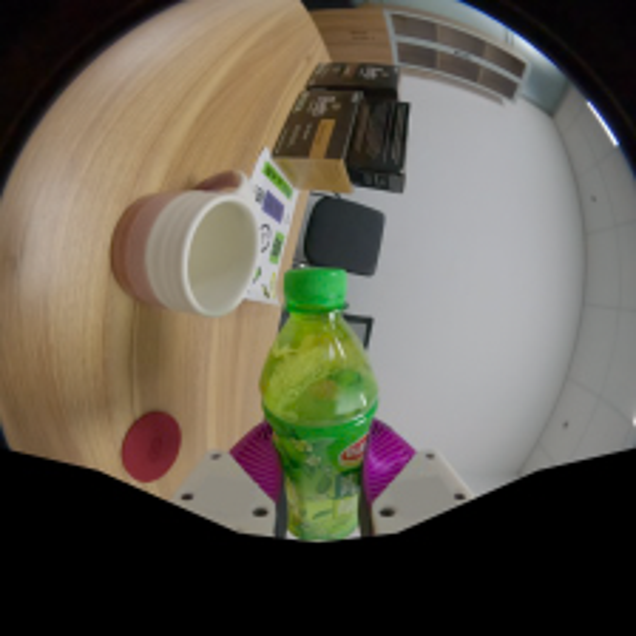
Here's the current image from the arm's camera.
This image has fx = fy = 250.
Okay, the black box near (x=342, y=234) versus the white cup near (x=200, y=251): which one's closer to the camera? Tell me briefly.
The white cup, it seems.

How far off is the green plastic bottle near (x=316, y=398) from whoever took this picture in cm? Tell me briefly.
Depth: 8.8 centimetres.

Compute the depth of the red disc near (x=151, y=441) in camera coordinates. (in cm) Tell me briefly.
17.3 centimetres, roughly.

